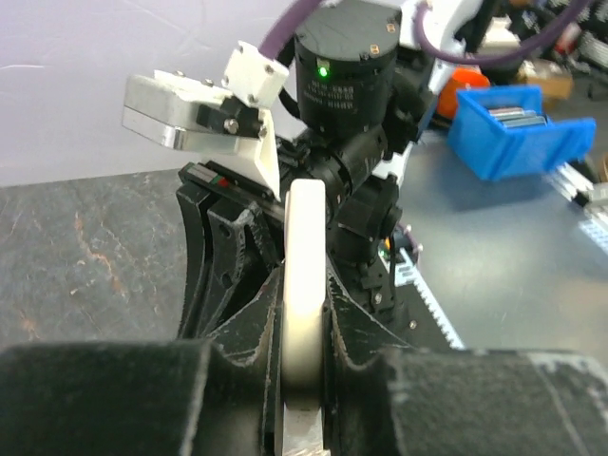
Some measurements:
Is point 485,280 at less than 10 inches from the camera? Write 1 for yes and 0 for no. 0
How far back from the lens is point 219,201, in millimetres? ~188 millimetres
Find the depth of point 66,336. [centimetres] ~42 centimetres
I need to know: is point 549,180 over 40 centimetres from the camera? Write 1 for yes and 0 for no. 1
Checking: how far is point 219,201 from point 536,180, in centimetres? ~73 centimetres
